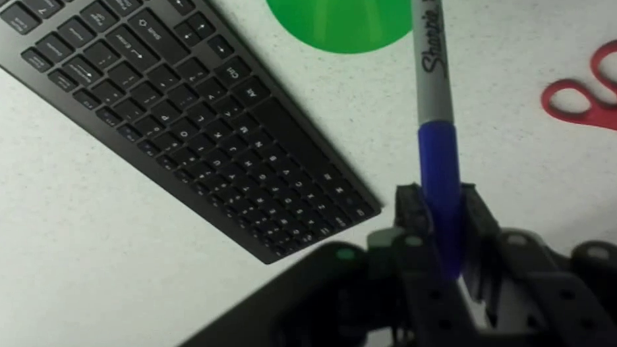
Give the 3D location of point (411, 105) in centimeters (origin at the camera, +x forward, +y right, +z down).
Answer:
(36.5, 7.9, -5.2)

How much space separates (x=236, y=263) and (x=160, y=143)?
200 millimetres

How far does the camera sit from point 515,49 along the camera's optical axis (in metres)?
0.323

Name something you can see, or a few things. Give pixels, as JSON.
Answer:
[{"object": "cup", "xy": [343, 12]}]

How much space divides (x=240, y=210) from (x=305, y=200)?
0.061m

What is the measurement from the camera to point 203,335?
96 mm

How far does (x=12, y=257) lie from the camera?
1.748 ft

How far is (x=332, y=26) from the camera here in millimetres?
230

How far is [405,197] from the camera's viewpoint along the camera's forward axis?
0.517 ft

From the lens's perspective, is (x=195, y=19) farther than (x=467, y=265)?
Yes

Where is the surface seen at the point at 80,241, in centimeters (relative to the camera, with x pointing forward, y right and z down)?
(51.0, -22.9, 6.8)

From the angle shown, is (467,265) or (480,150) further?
(480,150)

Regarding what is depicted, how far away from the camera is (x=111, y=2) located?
0.298 m

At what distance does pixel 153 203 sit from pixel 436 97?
1.164ft

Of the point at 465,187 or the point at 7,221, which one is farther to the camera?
the point at 7,221

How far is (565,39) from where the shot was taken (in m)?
0.315

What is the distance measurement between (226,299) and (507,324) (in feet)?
1.707

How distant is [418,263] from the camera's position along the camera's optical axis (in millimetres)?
116
